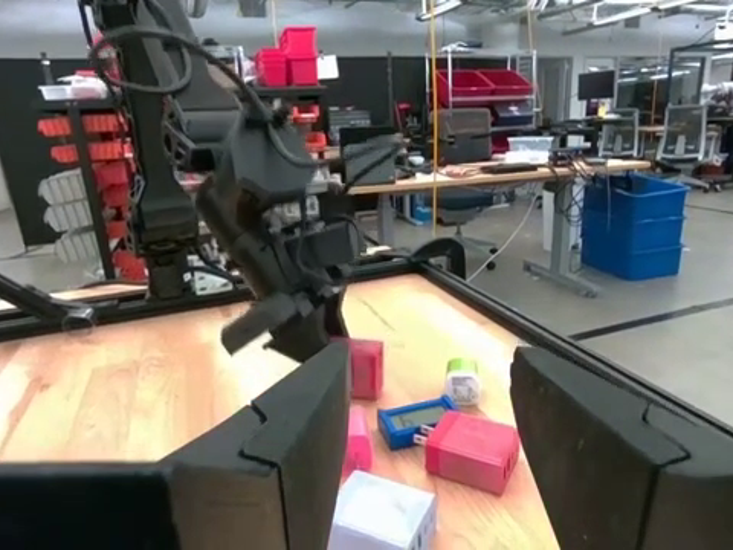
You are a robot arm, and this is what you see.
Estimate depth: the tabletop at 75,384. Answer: 0.50 metres.
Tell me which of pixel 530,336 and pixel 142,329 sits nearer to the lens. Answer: Pixel 530,336.
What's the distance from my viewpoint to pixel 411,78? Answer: 4.66 metres.
